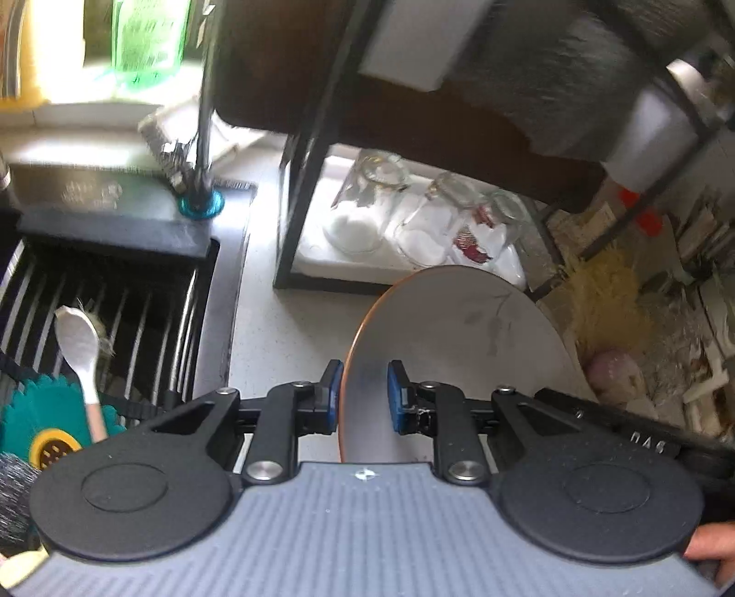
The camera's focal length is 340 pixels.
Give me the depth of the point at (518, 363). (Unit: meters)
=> Estimated at 0.207 m.
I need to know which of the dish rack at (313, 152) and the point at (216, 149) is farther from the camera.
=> My answer is the point at (216, 149).
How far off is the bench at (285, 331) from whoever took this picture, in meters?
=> Somewhere near 0.262 m.
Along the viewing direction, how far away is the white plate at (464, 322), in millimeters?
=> Maybe 202 mm.
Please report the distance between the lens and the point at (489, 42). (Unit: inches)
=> Approximately 5.1 in.
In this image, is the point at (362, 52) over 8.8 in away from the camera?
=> No.
